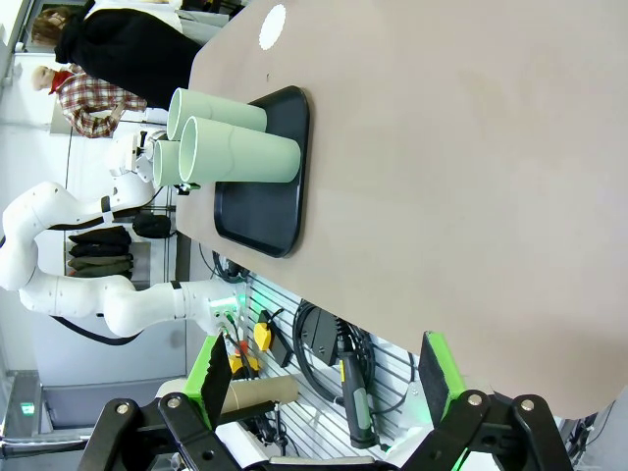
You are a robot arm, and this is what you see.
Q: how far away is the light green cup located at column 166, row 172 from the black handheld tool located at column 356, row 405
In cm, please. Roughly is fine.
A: 53 cm
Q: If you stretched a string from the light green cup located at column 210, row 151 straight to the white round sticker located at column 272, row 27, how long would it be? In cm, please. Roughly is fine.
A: 35 cm
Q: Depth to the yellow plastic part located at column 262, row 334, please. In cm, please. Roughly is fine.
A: 85 cm
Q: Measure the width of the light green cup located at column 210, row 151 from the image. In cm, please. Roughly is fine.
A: 7 cm
